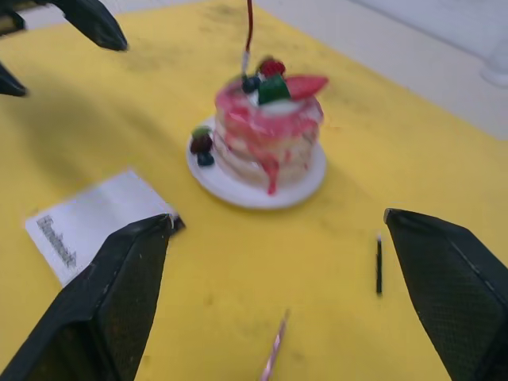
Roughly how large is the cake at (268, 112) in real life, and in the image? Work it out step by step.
Actual size ≈ 9.3 cm
Endpoints: (251, 184), (280, 63)
Size in pixels = sqrt((280 - 251)^2 + (184 - 63)^2) = 124 px
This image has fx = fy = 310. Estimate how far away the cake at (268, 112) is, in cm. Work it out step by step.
Distance from the camera = focal length * actual size / size in pixels = 310 * 9.3 / 124 = 23.2 cm
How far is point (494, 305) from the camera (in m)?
0.059
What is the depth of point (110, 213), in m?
0.224
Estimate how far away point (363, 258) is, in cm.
22.9
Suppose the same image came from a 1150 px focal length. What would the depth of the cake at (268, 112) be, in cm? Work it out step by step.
Distance from the camera = focal length * actual size / size in pixels = 1150 * 9.3 / 124 = 86.2 cm
